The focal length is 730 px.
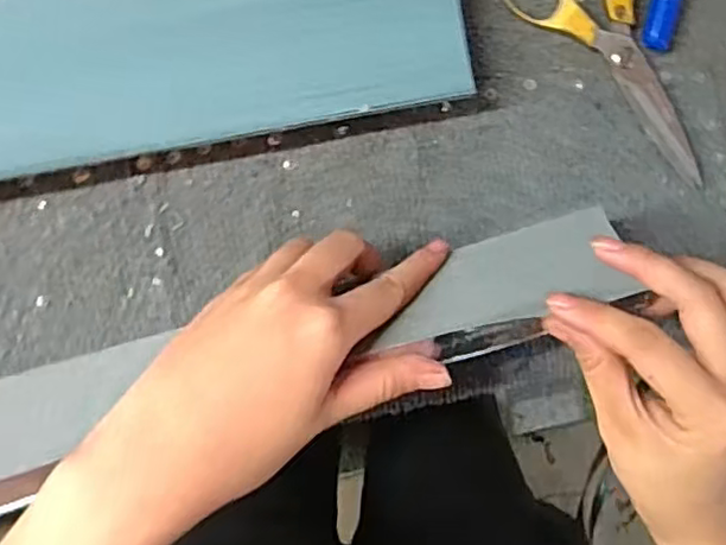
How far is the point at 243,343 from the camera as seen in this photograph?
299 millimetres

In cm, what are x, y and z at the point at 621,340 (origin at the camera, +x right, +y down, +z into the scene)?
(10.7, 2.7, 29.7)

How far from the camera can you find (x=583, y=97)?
39.1cm

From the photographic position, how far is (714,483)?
0.302m

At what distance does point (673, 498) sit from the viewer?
31.3 centimetres

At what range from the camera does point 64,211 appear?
0.408 m

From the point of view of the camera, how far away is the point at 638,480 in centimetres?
31.9

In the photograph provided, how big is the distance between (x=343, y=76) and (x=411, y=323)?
12.4cm

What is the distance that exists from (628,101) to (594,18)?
2.01 inches

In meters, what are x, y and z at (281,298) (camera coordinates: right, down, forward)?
(-0.030, 0.008, 0.305)

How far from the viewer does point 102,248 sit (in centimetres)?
41.1

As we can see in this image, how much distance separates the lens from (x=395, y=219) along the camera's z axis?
403mm

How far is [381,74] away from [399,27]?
0.025m

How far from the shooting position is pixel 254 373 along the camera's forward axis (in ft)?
0.961

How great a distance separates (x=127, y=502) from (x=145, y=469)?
0.011 m

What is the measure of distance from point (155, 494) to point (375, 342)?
0.098m

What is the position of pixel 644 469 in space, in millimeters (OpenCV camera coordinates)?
(121, 82, 314)

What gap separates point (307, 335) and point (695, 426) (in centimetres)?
15.7
